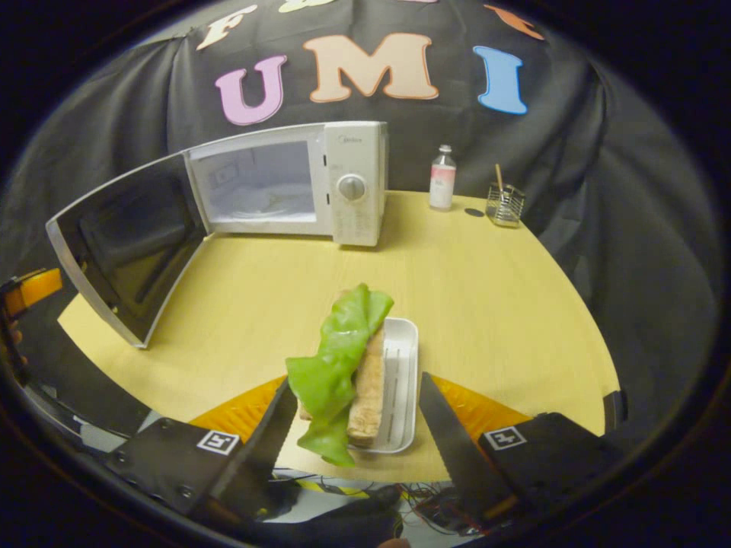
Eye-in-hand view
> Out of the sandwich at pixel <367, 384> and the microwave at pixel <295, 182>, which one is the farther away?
microwave
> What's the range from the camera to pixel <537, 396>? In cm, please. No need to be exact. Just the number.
21
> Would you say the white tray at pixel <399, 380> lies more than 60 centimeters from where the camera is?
no
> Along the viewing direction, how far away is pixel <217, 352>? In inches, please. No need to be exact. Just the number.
10
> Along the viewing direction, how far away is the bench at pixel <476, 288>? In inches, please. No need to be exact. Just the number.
14
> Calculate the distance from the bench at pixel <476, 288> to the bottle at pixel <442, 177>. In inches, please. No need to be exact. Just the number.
14
